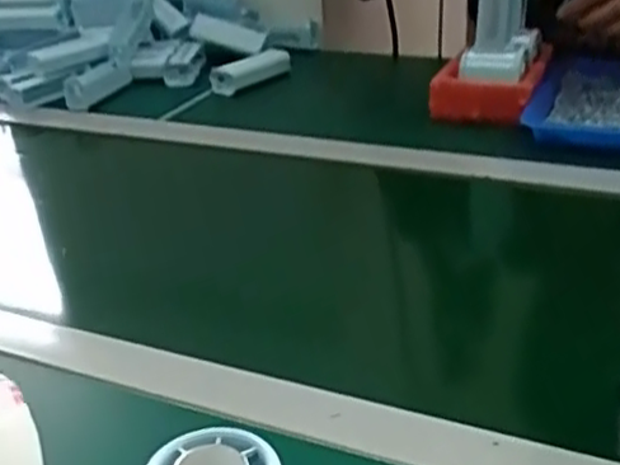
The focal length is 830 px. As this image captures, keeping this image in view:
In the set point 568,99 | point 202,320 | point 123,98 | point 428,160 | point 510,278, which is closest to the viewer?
point 428,160

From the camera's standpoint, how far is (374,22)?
101.9cm

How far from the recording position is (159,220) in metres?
0.977

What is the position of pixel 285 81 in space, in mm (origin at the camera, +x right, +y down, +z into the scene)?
(-29, -176, 981)

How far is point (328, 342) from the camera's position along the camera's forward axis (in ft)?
3.994

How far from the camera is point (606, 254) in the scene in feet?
3.281

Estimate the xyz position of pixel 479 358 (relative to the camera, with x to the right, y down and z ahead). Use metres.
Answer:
(0.240, 0.180, 1.190)

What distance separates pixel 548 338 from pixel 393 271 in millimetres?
247

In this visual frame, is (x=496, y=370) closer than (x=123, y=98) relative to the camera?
No

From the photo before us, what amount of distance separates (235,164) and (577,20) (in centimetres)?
34.3

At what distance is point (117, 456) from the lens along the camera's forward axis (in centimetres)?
47.6

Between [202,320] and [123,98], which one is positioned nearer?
[123,98]

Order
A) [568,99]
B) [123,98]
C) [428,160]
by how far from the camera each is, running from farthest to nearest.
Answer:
[123,98] > [568,99] > [428,160]

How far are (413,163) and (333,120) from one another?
35.7 cm

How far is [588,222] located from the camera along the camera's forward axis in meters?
0.950

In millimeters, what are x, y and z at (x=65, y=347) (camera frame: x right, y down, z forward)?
(-156, 73, 526)

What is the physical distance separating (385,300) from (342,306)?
0.203 ft

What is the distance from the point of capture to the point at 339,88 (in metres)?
1.038

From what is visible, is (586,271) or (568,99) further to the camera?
(586,271)

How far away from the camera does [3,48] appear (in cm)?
107.1

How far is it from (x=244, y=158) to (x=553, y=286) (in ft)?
1.525

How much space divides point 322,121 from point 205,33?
188 millimetres

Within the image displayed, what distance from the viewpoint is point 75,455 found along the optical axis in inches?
19.17
